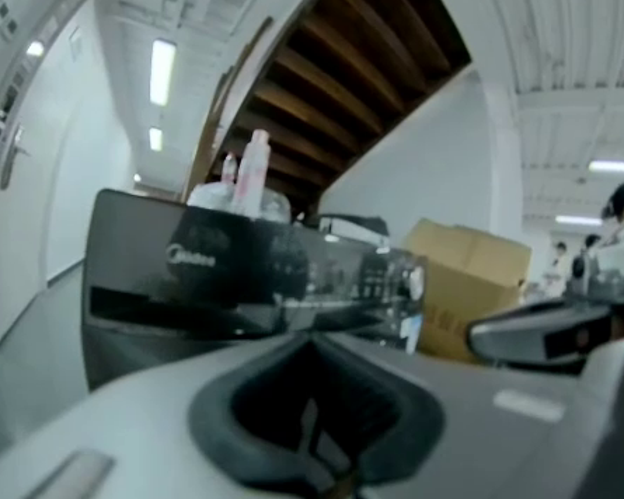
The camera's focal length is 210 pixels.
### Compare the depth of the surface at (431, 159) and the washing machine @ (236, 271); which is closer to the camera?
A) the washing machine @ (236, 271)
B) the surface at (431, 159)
A) the washing machine @ (236, 271)

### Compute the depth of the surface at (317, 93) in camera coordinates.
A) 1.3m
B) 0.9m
A) 1.3m

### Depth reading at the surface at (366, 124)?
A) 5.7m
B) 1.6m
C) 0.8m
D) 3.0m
B) 1.6m

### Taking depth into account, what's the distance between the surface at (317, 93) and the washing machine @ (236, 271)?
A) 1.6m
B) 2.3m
A) 1.6m

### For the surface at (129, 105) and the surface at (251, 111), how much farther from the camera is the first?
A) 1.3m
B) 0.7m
B) 0.7m

